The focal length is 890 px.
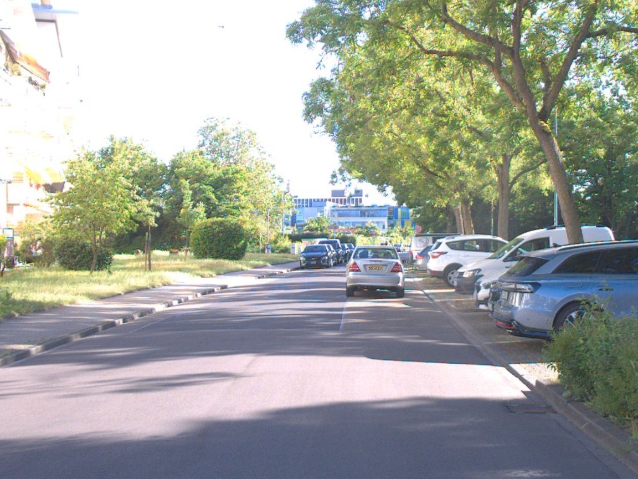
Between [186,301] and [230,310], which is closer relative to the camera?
[230,310]

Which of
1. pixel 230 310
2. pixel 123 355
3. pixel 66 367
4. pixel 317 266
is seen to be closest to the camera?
pixel 66 367

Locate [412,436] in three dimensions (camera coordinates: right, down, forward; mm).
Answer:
(789, 1574, 7495)

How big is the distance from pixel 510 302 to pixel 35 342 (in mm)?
7910

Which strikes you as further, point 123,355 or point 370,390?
point 123,355

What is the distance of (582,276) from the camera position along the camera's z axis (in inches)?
515

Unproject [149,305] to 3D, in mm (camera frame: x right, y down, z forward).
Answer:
(-4536, 1684, 24140)

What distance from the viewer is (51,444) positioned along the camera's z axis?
731cm

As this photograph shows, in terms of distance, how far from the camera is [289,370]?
1137cm

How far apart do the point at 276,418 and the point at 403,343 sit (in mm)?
6891

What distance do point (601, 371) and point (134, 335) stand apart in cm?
1018

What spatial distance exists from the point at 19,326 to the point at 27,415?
9.65m

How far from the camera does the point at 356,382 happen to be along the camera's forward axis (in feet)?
34.6

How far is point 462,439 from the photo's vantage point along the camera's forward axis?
7.47 meters

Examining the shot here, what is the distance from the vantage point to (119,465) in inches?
255

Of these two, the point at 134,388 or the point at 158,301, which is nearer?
the point at 134,388

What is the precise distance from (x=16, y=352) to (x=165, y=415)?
20.8ft

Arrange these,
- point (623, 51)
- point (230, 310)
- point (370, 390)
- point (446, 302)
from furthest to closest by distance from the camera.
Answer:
point (623, 51) → point (446, 302) → point (230, 310) → point (370, 390)

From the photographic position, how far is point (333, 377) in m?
11.0

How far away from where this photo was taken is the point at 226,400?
9.21 meters

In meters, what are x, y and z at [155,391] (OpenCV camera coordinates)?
(-1.80, 1.59, 9.97)

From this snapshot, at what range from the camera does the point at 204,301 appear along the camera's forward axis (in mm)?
26748

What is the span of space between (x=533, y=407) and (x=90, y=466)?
479 cm
